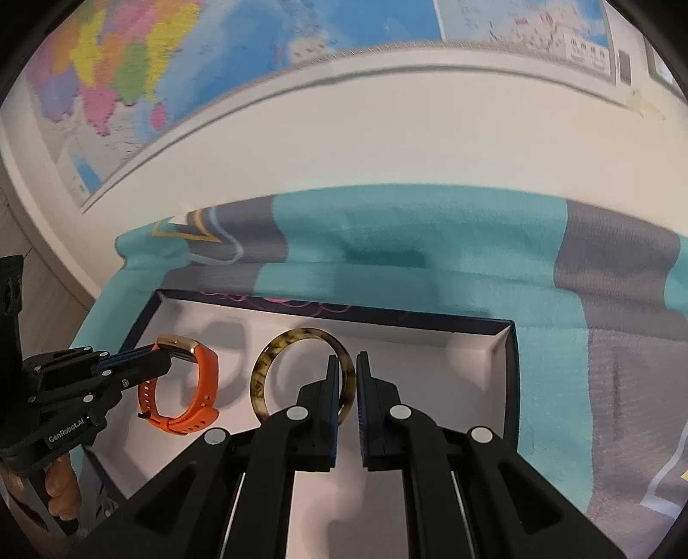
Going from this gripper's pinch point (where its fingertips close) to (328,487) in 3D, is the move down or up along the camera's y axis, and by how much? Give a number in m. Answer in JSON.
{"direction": "down", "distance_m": 0.064}

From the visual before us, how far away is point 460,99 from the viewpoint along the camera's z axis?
4.94 inches

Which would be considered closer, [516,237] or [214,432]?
[214,432]

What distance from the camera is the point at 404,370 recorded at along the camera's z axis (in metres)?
0.14

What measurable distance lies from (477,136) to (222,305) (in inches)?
8.94

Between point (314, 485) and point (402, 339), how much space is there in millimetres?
98

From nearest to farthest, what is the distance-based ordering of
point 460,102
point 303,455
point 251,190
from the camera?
point 303,455
point 460,102
point 251,190

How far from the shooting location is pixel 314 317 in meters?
0.16

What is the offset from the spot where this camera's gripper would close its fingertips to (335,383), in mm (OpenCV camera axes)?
(-5, -4, -33)

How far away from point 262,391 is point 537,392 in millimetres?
157

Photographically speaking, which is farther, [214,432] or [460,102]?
[460,102]

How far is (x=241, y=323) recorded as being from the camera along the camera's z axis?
7.62 inches

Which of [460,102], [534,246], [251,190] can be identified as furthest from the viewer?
[251,190]

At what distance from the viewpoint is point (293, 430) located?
2.73 inches

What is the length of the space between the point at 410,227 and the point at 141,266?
422 mm

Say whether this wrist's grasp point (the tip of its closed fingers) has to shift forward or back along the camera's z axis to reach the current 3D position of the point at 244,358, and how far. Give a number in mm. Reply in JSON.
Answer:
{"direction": "forward", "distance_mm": 46}

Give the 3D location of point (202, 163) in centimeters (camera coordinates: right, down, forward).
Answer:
(-15.2, -14.3, 22.4)

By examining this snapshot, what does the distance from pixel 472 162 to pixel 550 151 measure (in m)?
0.06

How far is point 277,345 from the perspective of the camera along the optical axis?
145mm

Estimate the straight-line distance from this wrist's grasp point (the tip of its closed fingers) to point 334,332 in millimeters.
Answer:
40

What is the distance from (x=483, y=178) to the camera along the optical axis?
0.540ft

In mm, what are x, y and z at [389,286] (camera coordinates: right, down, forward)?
(31, -8, 186)

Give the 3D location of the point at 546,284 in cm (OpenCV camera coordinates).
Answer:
(16.6, -1.1, 17.1)

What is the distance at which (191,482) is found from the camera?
0.05 meters

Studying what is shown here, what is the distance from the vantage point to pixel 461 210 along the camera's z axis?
0.17 metres

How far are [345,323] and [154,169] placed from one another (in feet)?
1.03

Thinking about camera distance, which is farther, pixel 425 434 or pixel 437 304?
pixel 437 304
